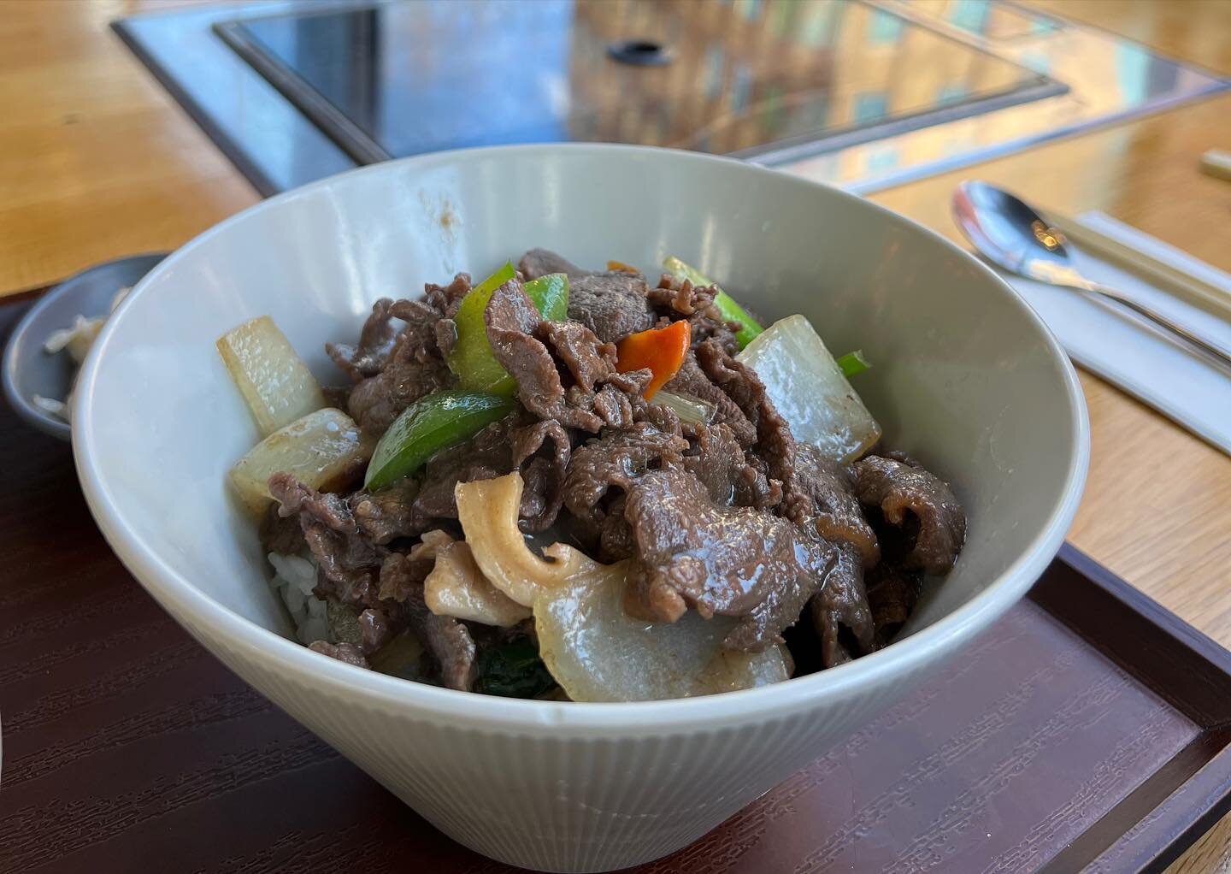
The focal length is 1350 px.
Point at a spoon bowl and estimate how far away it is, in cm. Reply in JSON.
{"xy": [1006, 228], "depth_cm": 47.5}
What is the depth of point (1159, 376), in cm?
42.1
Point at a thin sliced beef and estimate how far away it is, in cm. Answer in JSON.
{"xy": [718, 559], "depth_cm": 24.9}
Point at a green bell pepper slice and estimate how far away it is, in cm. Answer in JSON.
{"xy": [431, 432], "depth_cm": 27.9}
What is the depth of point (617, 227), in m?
0.36
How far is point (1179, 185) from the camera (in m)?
0.56
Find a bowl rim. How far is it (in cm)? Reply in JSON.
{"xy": [568, 711], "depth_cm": 20.4}
